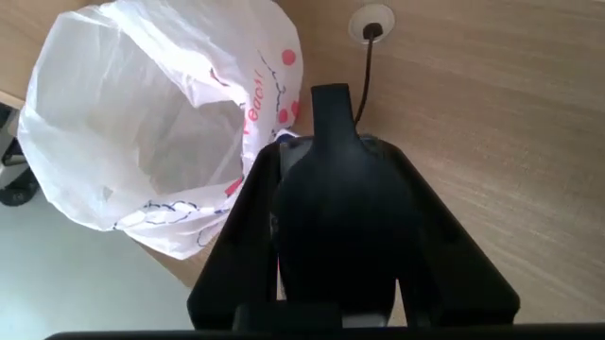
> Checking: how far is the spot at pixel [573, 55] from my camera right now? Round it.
30 centimeters
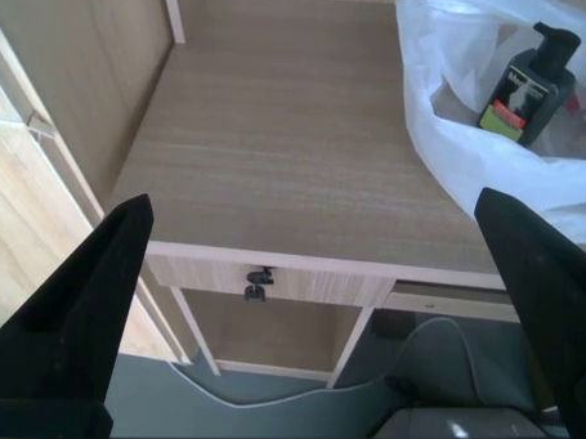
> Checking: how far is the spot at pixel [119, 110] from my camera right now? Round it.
47 centimeters
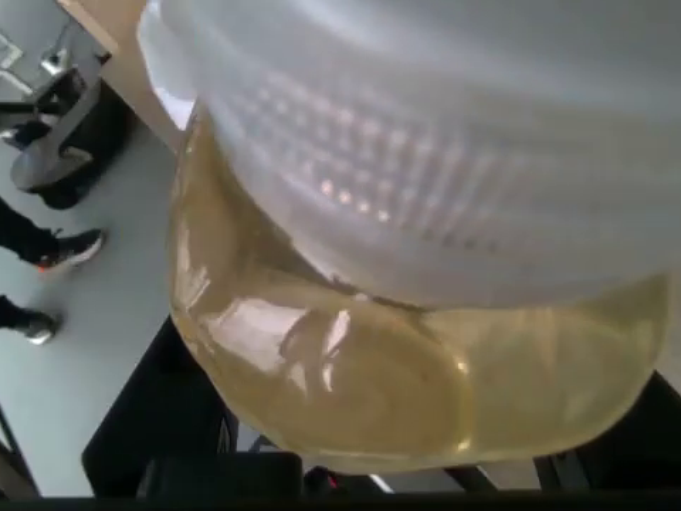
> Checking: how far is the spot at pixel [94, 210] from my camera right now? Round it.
182 centimeters
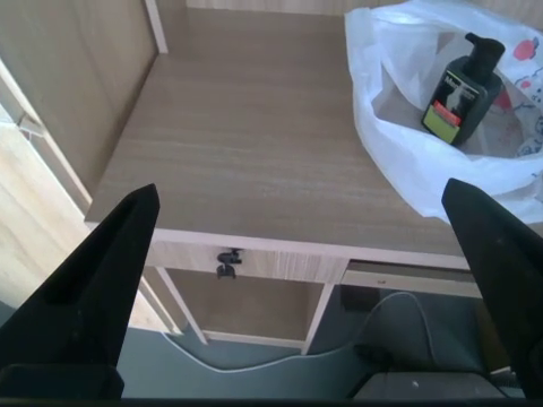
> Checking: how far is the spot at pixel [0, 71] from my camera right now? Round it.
32 centimeters
